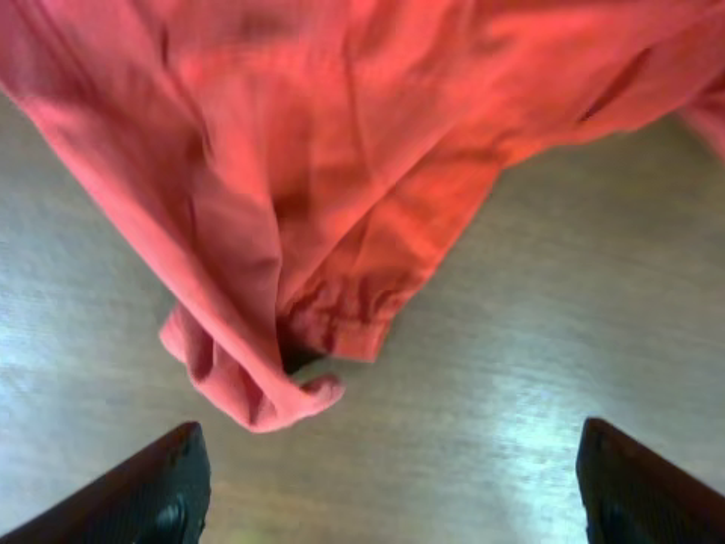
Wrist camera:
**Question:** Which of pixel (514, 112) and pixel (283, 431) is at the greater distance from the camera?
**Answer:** pixel (283, 431)

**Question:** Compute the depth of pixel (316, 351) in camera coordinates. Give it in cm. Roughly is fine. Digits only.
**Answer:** 23

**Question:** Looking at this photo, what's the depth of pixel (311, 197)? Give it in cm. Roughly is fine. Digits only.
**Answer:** 21

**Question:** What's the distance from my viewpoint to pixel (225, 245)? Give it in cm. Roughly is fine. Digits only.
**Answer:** 20

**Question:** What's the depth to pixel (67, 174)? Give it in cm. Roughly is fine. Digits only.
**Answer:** 20

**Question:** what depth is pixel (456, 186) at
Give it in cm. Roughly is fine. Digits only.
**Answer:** 21

